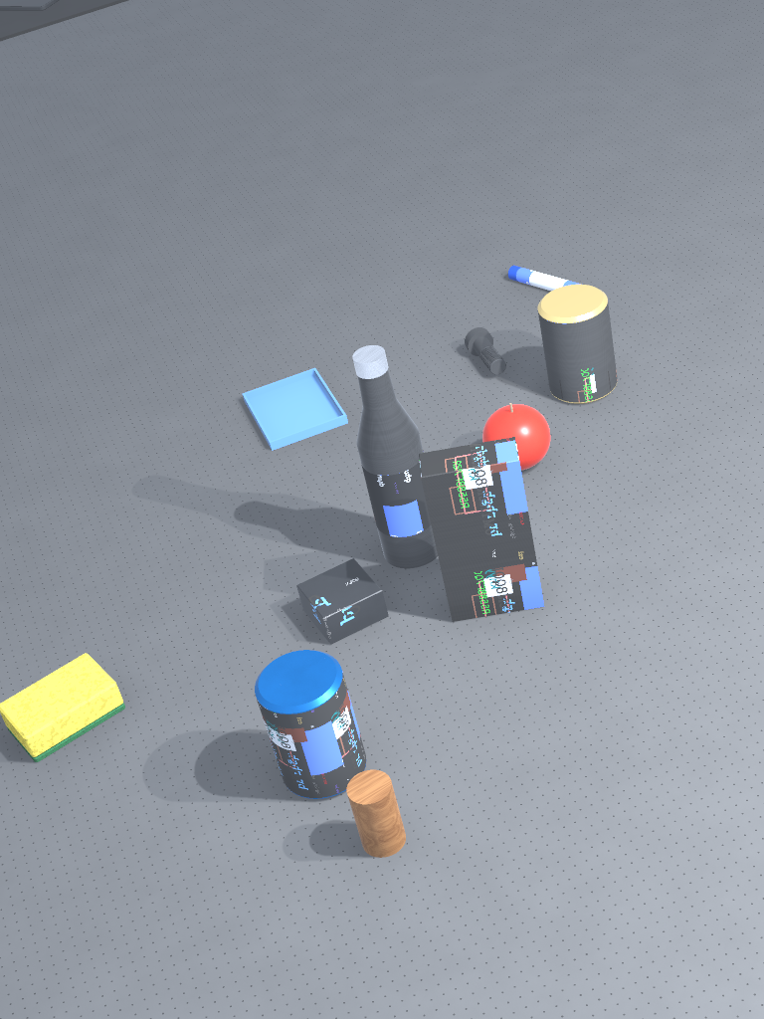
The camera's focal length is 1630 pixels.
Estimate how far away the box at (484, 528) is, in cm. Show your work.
Real size ≈ 8.6 cm
Opposite edges: (434, 538), (529, 521)
Apparent size = sqrt((529 - 434)^2 + (538 - 521)^2) = 97 px
Distance = focal length * real size / apparent size = 1630 * 8.6 / 97 = 144.5 cm
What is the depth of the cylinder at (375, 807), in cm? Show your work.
Real size ≈ 7.2 cm
Opposite edges: (364, 771), (389, 855)
Apparent size = sqrt((389 - 364)^2 + (855 - 771)^2) = 88 px
Distance = focal length * real size / apparent size = 1630 * 7.2 / 88 = 133.4 cm
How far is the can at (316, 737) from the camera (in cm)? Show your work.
Real size ≈ 12.7 cm
Opposite edges: (289, 652), (335, 795)
Apparent size = sqrt((335 - 289)^2 + (795 - 652)^2) = 150 px
Distance = focal length * real size / apparent size = 1630 * 12.7 / 150 = 138.0 cm
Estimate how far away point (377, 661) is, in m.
1.498
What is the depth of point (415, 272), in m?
2.057
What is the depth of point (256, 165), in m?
2.396
